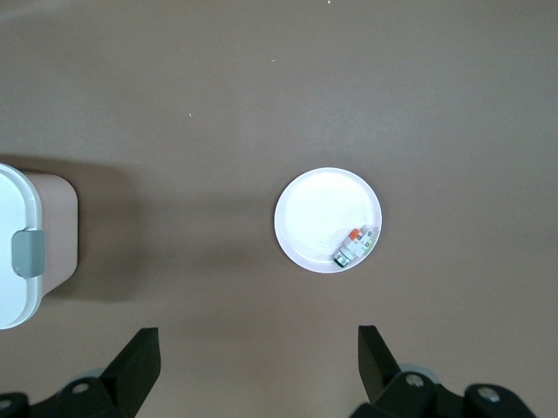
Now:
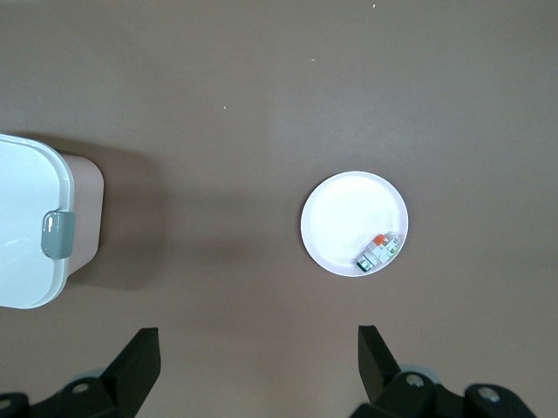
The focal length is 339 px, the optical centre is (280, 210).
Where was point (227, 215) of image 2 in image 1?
[202, 221]
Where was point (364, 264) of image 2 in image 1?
[340, 259]
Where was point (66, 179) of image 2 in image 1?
[32, 199]
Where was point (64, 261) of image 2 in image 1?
[36, 279]
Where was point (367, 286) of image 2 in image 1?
[346, 282]
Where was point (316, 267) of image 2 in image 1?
[294, 266]
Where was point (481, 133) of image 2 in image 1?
[448, 120]
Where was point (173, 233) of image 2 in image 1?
[150, 243]
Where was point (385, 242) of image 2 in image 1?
[360, 236]
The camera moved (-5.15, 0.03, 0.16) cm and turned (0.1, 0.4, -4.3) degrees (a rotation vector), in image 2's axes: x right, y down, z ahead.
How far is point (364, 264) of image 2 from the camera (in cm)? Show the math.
Same point in image 1: (340, 259)
Lens distortion: small
Without the rotation = (340, 259) rotated by (-0.1, -0.4, 4.3) degrees = (334, 264)
Shift in x = 334 - 364 = -30 px
Pixels from centre = 334 - 280 = 54 px
Depth = (focal length * move right - pixels from centre * move ahead) / shift = (339 * (-5.15) - 54 * 0.16) / (-30) = (-1745.85 - 8.64) / (-30) = -1754.49 / (-30) = 58.5 cm
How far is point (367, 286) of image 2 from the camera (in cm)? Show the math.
Same point in image 1: (346, 282)
Lens distortion: small
Without the rotation = (346, 282) rotated by (-0.1, -0.4, 4.3) degrees = (338, 287)
Shift in x = 338 - 367 = -29 px
Pixels from centre = 338 - 280 = 58 px
Depth = (focal length * move right - pixels from centre * move ahead) / shift = (339 * (-5.15) - 58 * 0.16) / (-29) = (-1745.85 - 9.28) / (-29) = -1755.13 / (-29) = 60.5 cm
